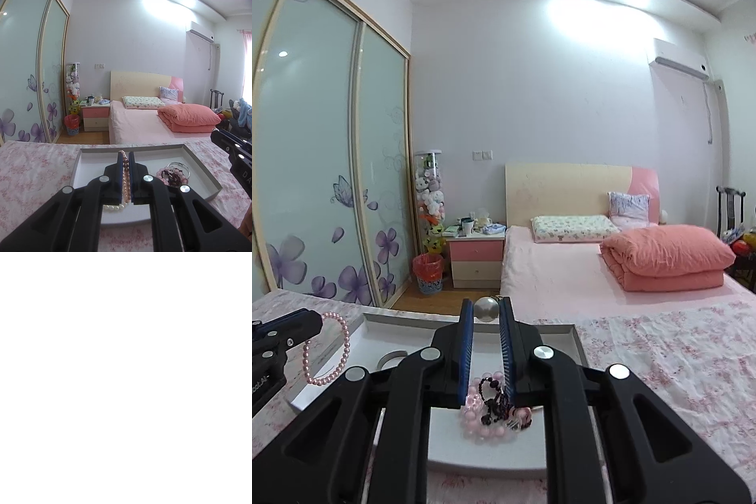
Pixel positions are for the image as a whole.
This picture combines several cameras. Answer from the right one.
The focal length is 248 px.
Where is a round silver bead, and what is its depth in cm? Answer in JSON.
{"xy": [486, 309], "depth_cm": 12.3}
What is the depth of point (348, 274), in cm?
135.2
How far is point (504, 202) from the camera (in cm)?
220.2
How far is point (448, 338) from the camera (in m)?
0.088
